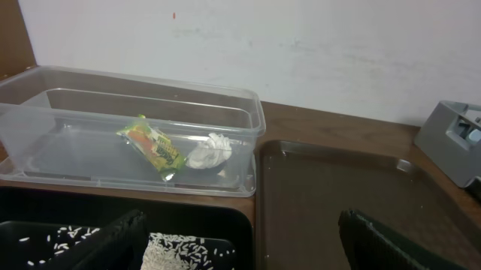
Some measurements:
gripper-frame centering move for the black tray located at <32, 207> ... Left: 8.5 in, down: 4.1 in
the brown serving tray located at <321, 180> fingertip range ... 12.3 in
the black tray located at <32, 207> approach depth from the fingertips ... 4.7 in
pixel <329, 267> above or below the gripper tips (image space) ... Below
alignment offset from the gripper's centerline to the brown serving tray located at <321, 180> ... Right: 4.8 in, down: 6.2 in
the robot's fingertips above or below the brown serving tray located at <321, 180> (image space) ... Below
